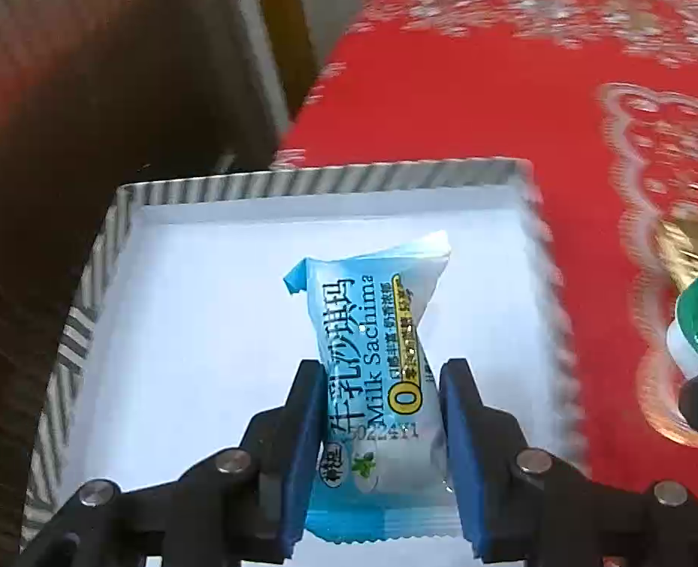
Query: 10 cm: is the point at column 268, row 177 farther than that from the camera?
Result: yes
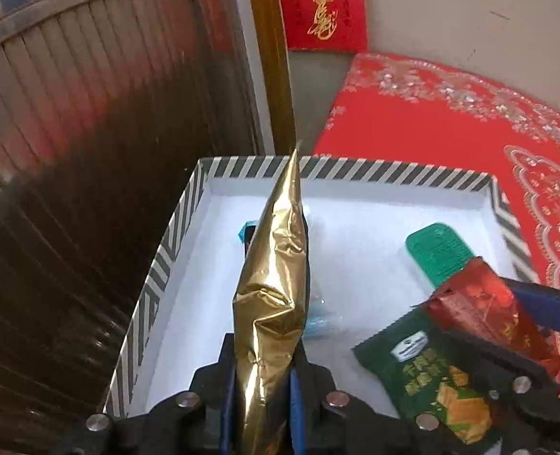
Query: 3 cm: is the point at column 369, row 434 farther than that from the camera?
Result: yes
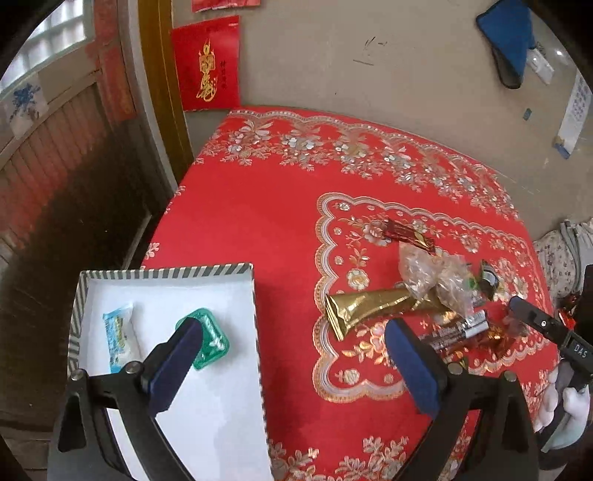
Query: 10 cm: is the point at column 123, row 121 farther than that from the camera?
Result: yes
